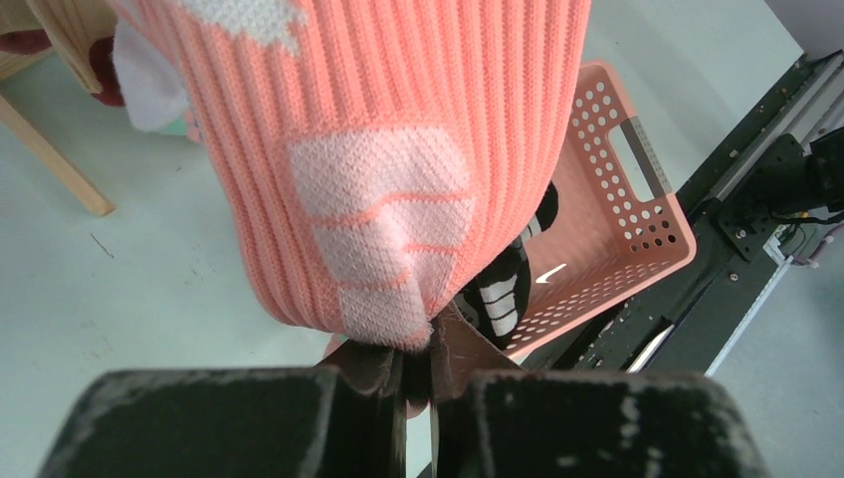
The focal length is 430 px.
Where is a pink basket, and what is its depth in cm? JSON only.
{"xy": [619, 239], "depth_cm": 45.9}
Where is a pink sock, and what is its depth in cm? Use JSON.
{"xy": [382, 107], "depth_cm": 7.7}
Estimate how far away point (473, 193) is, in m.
0.088
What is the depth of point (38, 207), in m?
0.329
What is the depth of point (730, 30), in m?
0.593
